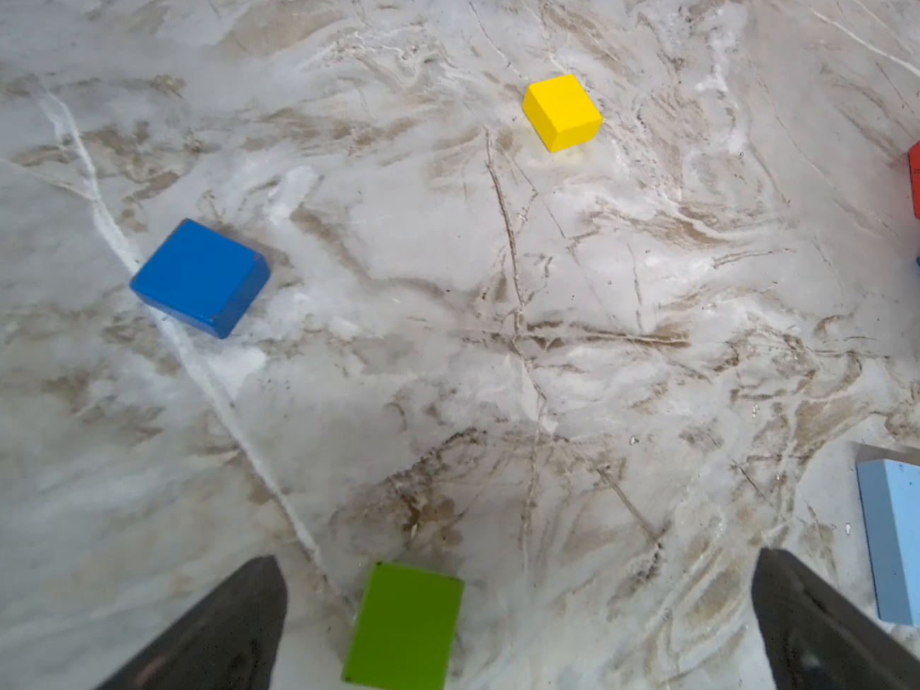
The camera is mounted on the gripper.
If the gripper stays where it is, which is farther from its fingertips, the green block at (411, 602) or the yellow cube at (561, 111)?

The yellow cube.

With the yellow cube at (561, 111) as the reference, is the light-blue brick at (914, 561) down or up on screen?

Down.

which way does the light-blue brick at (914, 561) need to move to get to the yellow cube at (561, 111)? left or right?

Left.

